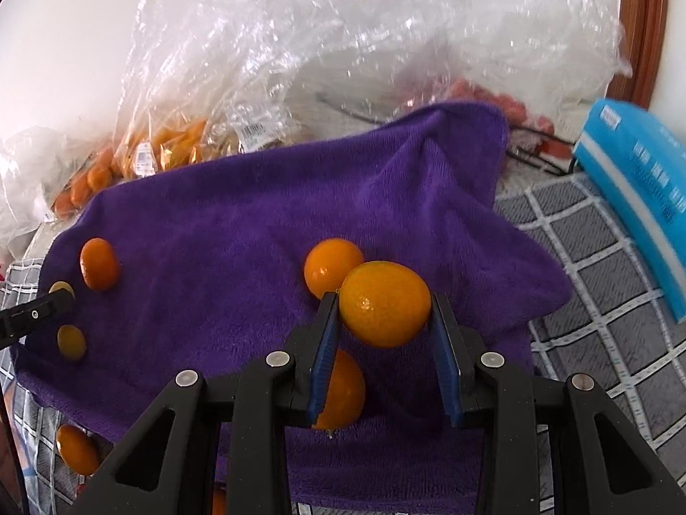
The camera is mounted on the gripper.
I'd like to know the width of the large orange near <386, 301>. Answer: That'd be about 3.3 centimeters.
